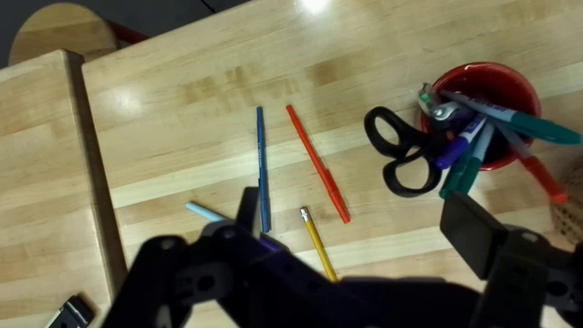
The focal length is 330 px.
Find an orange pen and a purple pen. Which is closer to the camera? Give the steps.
Orange pen: at (322, 171), depth ~ 39.0 cm
Purple pen: at (464, 138), depth ~ 27.2 cm
Depths: 27.2 < 39.0
Answer: purple pen
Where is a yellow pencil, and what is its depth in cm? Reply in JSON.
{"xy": [304, 212], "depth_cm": 39.5}
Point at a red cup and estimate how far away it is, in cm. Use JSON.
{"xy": [484, 80], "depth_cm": 29.9}
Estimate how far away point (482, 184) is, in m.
0.360
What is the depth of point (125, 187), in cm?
45.0
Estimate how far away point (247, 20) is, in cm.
40.4
